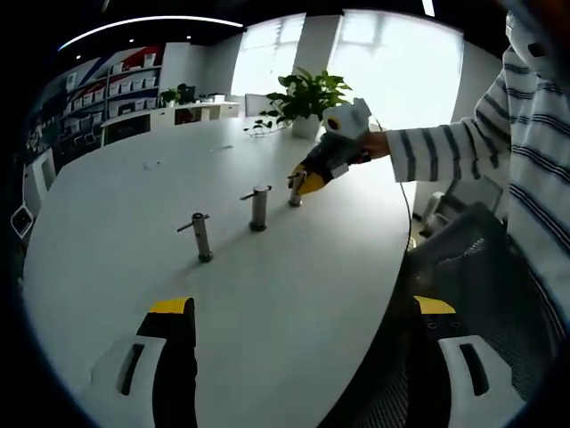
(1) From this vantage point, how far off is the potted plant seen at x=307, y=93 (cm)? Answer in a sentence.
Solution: The z-distance from the camera to the potted plant seen at x=307, y=93 is 72.5 centimeters.
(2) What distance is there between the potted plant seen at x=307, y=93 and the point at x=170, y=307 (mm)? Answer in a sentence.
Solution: The estimated distance from the point at x=170, y=307 to the potted plant seen at x=307, y=93 is 902 millimeters.
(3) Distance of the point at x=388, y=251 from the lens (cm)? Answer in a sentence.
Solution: The distance from the camera to the point at x=388, y=251 is 28.8 centimeters.
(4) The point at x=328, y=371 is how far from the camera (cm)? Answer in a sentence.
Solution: The z-distance from the camera to the point at x=328, y=371 is 13.1 centimeters.
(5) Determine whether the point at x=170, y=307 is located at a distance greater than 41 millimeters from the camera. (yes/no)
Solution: Yes.
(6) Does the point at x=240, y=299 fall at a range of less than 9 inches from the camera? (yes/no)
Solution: Yes.
